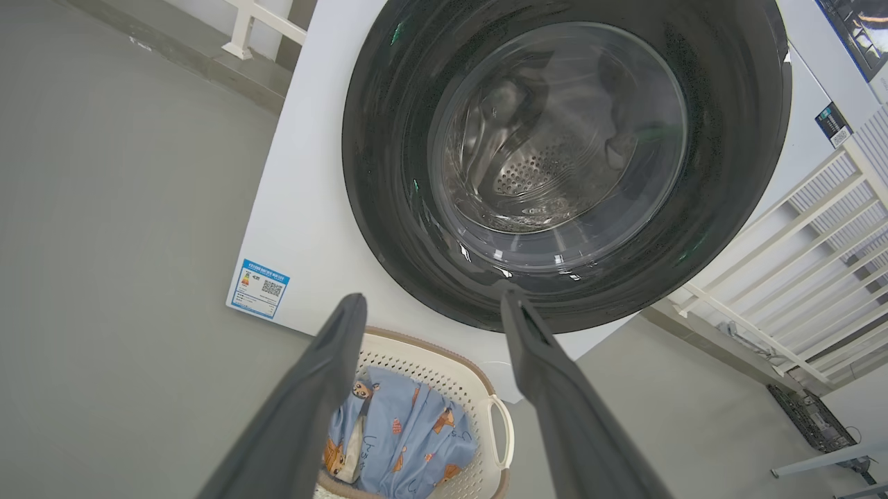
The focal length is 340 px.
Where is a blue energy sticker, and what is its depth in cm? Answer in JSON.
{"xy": [260, 288], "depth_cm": 49.5}
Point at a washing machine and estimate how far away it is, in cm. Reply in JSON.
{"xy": [541, 146], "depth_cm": 43.3}
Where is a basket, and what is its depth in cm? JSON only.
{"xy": [396, 352], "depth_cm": 53.2}
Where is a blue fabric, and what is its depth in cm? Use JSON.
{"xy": [417, 448], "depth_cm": 45.3}
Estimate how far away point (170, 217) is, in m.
0.61
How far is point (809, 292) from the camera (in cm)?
166.7
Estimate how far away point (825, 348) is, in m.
1.95
